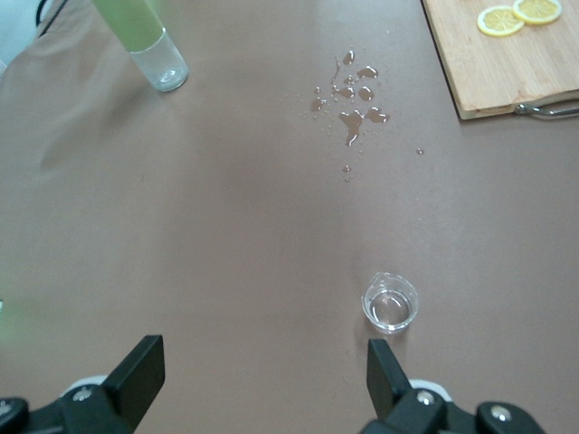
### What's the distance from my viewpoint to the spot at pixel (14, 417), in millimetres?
95 mm.

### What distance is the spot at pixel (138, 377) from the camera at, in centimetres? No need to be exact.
12 cm.

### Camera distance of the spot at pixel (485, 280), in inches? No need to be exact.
14 in.

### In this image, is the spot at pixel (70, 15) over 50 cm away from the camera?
Yes.

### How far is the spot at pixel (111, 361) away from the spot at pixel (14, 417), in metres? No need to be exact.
0.36 m.

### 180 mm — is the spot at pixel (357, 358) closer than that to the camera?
No.

